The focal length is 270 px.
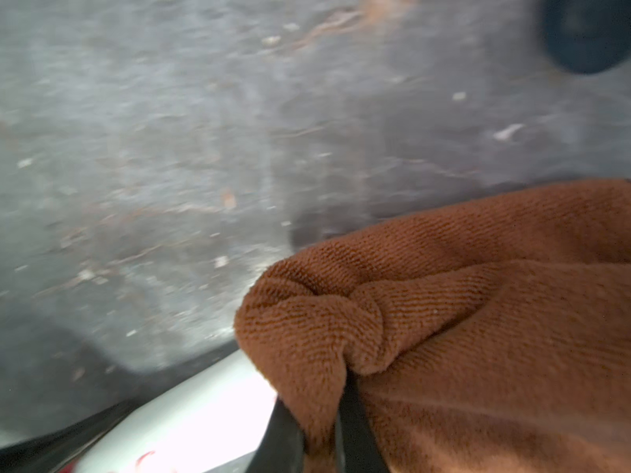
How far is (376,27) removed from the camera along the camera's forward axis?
3.29 inches

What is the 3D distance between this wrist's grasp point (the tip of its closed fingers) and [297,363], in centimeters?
3.1

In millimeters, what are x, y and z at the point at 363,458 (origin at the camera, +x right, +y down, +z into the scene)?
(11, 47, 62)

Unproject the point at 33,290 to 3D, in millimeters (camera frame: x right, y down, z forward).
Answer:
(-131, 23, 123)

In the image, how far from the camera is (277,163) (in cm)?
9.8

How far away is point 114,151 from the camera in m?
0.102

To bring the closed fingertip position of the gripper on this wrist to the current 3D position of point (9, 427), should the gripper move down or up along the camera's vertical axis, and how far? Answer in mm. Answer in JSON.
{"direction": "down", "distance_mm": 51}

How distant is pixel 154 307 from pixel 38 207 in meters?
0.061

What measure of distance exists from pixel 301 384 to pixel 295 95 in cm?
8.4

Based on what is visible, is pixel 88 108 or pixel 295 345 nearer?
pixel 295 345

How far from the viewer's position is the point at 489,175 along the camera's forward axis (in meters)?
0.092

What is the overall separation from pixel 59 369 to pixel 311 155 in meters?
0.161

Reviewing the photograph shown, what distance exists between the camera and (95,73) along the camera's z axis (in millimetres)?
96

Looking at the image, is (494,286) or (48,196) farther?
(48,196)

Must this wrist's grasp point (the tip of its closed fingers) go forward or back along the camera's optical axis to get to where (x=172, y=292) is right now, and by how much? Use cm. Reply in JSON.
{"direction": "forward", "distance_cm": 2.0}

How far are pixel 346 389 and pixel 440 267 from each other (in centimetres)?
4.9

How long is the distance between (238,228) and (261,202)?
0.014 m

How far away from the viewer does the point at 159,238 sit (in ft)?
0.361

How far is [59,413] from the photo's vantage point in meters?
0.143

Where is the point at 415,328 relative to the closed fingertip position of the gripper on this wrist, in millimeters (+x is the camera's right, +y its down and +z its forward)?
(31, -22, -11)

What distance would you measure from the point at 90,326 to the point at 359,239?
0.131 metres

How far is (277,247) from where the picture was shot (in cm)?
10.6

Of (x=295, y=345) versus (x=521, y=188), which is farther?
(x=521, y=188)

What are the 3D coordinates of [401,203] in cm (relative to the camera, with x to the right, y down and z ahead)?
(3.2, -1.1, 9.7)

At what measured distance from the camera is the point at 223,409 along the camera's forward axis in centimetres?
11.3
